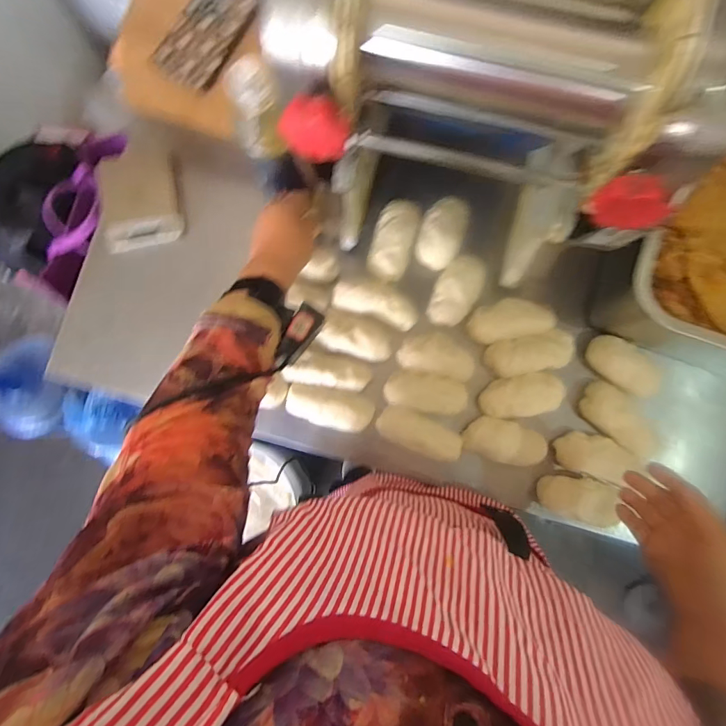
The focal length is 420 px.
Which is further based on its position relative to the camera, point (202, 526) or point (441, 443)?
point (441, 443)

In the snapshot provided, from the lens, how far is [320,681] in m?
0.197

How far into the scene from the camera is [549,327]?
53.8 cm

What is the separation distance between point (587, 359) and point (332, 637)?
47.8 cm

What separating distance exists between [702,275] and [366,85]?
38.7 centimetres

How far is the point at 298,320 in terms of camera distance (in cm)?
45.2

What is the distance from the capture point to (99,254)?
59.0 cm

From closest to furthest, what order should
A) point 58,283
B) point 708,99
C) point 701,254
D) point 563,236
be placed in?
point 708,99 → point 563,236 → point 701,254 → point 58,283

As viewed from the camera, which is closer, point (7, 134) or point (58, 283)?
point (58, 283)

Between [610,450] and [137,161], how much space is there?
73.4cm

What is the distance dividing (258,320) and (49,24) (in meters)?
1.119

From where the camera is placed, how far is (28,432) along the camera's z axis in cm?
102.7

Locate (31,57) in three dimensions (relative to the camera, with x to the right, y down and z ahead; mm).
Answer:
(-758, -699, 970)

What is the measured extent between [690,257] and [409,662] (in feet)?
1.552

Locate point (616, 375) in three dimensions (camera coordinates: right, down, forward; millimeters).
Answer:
(316, 15, 529)

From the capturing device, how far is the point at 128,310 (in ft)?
1.937

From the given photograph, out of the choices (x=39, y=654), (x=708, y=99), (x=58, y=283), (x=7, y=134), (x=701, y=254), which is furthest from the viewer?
(x=7, y=134)

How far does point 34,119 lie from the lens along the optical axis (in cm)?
100.6

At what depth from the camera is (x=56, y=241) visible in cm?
73.8

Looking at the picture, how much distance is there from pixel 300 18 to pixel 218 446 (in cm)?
29.3

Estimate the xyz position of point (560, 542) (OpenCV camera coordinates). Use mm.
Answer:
(621, 562, 1332)

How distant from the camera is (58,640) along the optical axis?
0.183 metres
